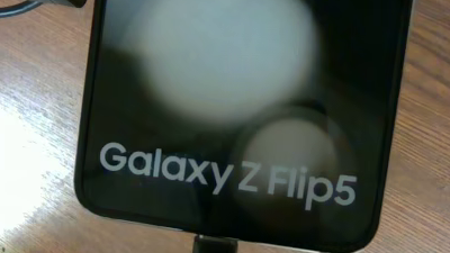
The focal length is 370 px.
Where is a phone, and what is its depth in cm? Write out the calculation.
Position in the image: (249, 42)
Edges: (87, 63), (396, 106)
Size in the image = sqrt((396 - 87)^2 + (106 - 63)^2) = 312 px
Real size: about 6.9 cm
Distance from the camera = focal length * real size / size in the image = 370 * 6.9 / 312 = 8.2 cm
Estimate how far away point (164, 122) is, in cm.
8.1
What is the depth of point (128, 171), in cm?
8.2
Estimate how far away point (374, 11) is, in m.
0.077
